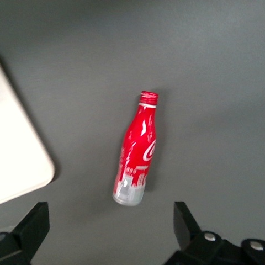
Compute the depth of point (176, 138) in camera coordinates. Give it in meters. Around 0.37 m.
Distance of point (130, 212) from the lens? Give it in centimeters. Roughly 40 cm.
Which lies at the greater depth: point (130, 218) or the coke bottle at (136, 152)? Point (130, 218) is the more distant one.
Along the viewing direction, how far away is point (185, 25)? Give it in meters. 0.33 m from the camera.
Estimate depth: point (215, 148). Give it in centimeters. About 37 cm from the camera.
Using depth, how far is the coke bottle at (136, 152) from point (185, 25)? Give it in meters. Just about 0.21 m.
